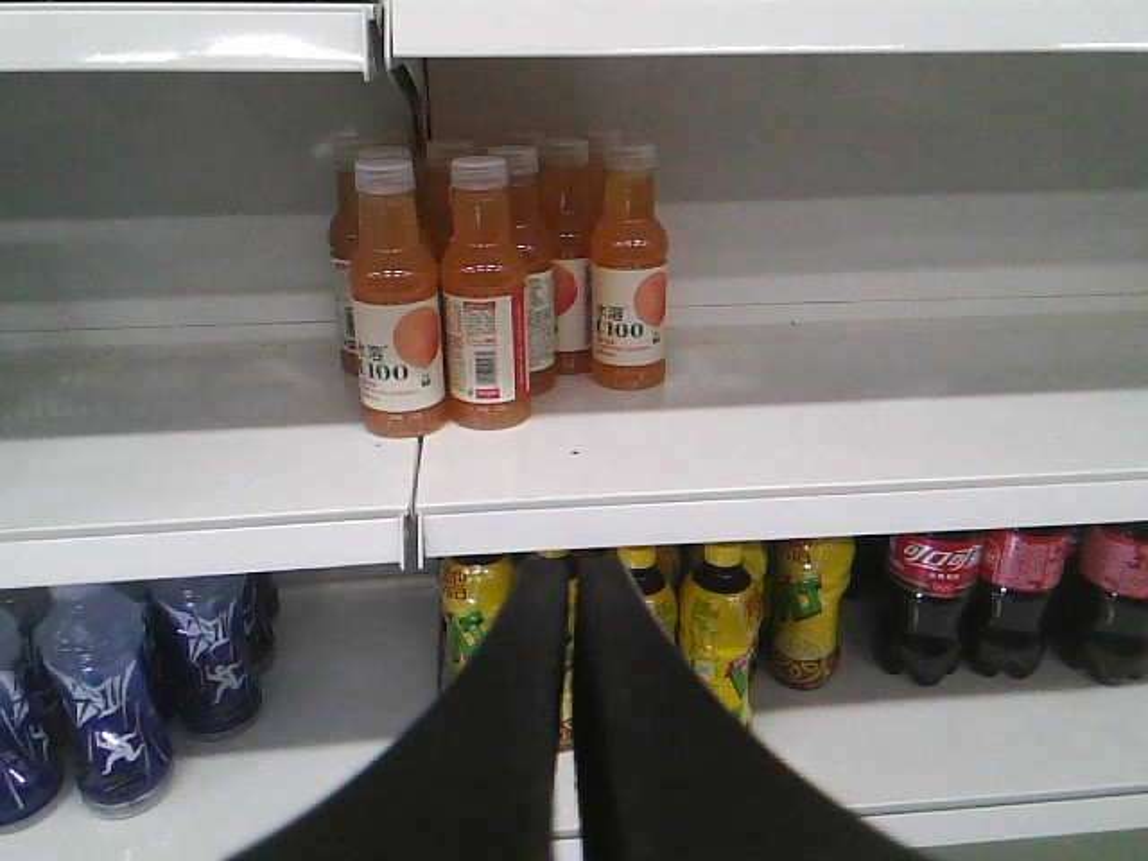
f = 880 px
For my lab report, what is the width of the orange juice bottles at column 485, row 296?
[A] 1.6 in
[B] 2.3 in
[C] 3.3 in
B
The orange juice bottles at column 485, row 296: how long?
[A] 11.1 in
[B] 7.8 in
B
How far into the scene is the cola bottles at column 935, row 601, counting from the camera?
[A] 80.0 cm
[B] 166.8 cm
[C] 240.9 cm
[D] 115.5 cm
A
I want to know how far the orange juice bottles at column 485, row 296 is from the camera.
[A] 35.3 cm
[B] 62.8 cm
B
